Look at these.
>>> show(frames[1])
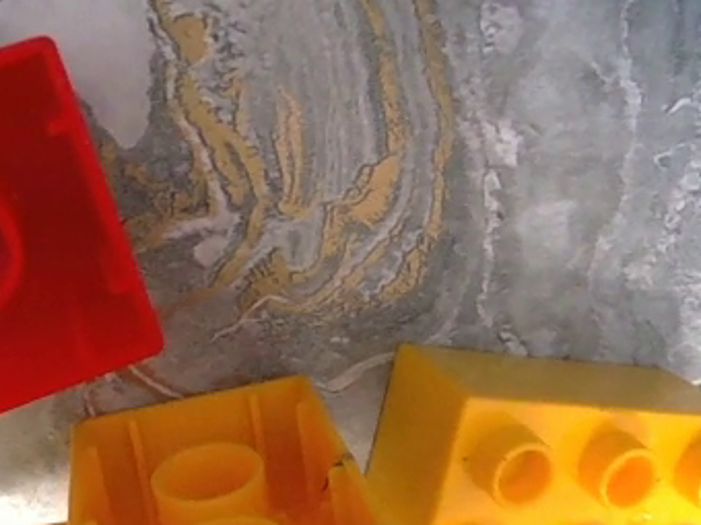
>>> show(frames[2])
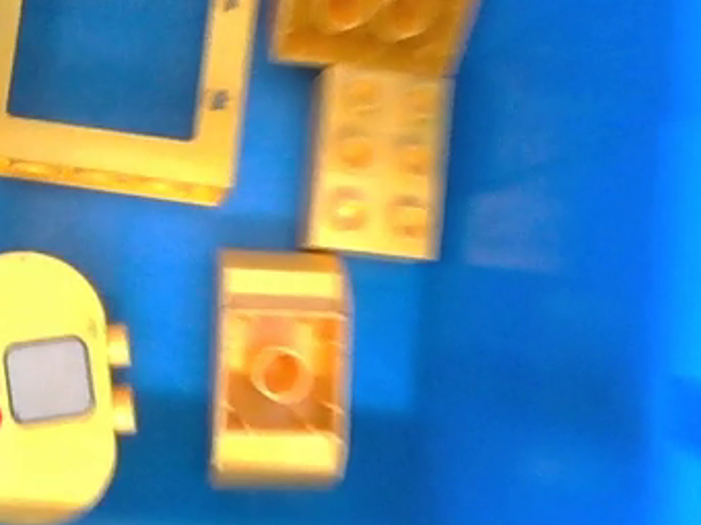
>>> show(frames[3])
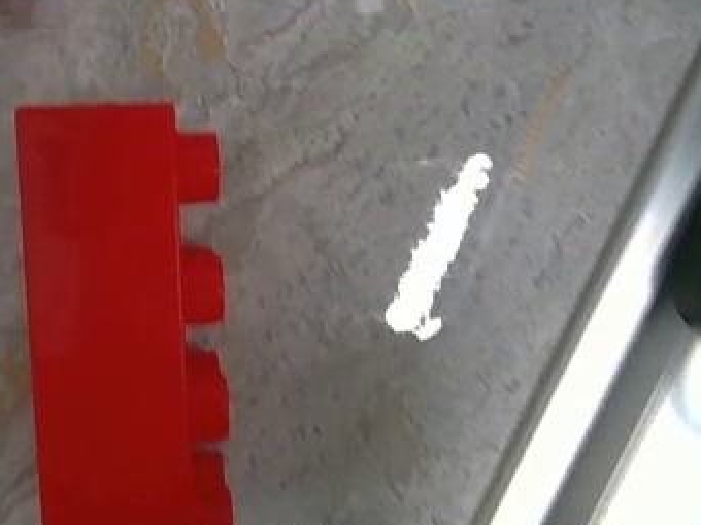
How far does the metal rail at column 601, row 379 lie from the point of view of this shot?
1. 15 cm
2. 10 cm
1.
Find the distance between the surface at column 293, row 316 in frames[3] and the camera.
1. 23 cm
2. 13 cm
2.
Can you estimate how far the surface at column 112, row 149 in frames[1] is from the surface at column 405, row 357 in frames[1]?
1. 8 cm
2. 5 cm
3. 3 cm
2.
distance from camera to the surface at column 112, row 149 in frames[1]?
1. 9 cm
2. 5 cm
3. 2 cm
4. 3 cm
1.
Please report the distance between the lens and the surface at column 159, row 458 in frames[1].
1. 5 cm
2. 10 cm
2.
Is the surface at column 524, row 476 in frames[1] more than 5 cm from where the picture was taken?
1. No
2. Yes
2.
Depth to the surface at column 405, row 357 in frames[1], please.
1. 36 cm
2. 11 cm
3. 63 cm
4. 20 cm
2.
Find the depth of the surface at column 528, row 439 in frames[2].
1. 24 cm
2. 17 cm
2.
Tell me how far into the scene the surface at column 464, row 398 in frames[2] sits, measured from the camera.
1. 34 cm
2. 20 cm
2.
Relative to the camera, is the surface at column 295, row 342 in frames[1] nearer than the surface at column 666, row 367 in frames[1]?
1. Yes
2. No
1.
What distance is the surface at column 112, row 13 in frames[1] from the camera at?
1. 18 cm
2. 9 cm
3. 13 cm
2.
